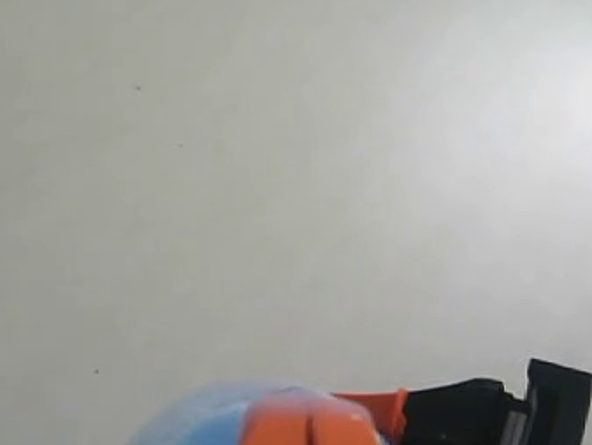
How far does the point at (450, 240) lie from the point of view of this shot? ~49.8 centimetres.
How far is the point at (223, 60) from where the picture was taken? ~52.8 centimetres.
Is the camera more than 30 centimetres away from the point at (547, 37)? True or false? True.
Camera distance of the point at (482, 329)? ~47.1 centimetres.
Estimate depth: the point at (445, 99). ~55.7 centimetres.
